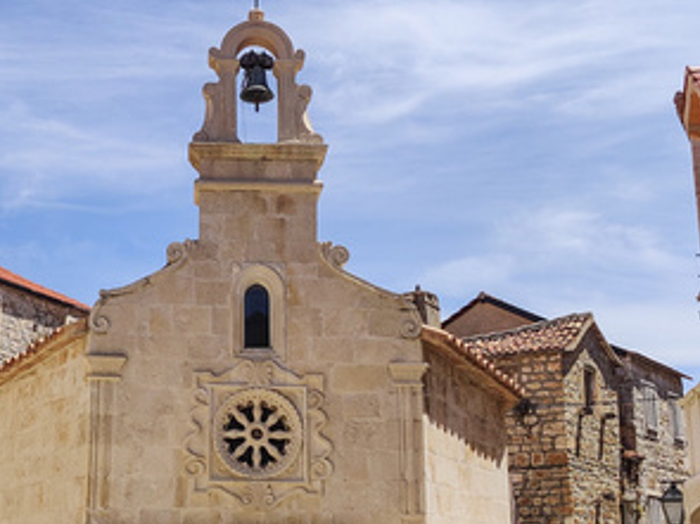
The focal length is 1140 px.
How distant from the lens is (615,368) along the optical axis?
33.4 m

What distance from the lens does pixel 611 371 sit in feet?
108

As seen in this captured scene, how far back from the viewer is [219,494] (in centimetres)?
1394

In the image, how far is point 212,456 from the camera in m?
14.0

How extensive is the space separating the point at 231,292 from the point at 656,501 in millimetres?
22095

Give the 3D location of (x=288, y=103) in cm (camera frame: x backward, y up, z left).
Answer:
(-1583, 218, 87)

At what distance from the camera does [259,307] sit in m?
14.8

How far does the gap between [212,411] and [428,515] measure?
299 cm

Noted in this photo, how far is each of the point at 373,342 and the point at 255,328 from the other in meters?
1.54

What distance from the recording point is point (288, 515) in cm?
1398

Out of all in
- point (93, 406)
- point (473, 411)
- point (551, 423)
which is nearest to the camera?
point (93, 406)

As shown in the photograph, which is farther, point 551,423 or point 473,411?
point 551,423

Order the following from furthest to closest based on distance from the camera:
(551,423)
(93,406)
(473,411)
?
(551,423) > (473,411) > (93,406)

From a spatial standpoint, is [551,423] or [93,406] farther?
[551,423]

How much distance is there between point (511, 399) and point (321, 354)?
441 centimetres

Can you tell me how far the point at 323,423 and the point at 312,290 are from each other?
1.75m

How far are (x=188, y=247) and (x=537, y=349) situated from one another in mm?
16702

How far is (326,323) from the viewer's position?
14.8 m

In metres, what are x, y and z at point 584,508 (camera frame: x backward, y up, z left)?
(-29.55, -6.29, -5.92)

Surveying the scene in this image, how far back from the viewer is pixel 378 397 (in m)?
14.6

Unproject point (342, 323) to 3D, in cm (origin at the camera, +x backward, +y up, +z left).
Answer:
(-1481, -80, 11)

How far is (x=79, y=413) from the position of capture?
14.2m
